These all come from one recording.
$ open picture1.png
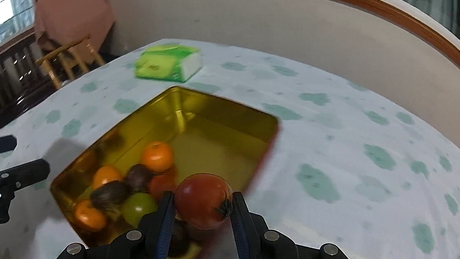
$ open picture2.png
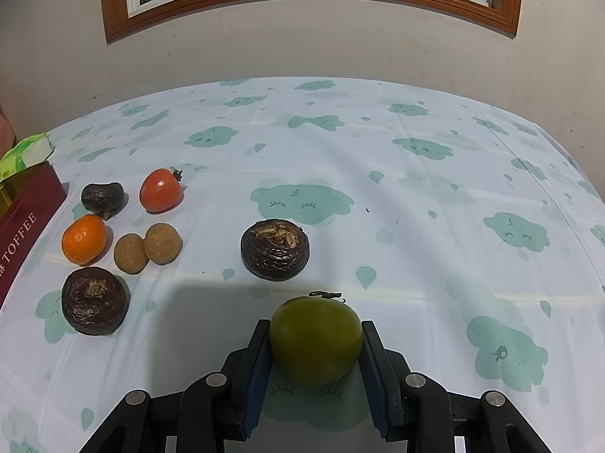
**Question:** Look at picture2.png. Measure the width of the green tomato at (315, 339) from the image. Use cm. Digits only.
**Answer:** 3.6

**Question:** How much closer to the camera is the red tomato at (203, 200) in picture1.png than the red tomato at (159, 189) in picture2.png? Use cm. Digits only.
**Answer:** 7.0

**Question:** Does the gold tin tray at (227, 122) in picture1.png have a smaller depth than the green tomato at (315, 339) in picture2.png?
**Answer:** No

